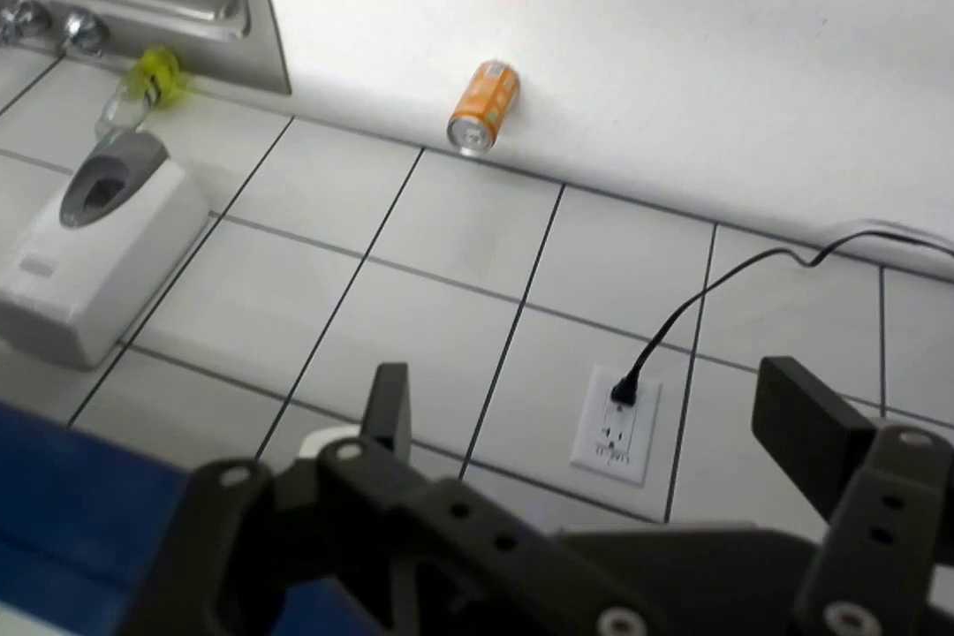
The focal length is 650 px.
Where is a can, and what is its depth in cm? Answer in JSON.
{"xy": [492, 91], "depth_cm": 71.6}
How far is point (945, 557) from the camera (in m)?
0.11
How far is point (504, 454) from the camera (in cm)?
63.8
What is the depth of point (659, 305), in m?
0.74
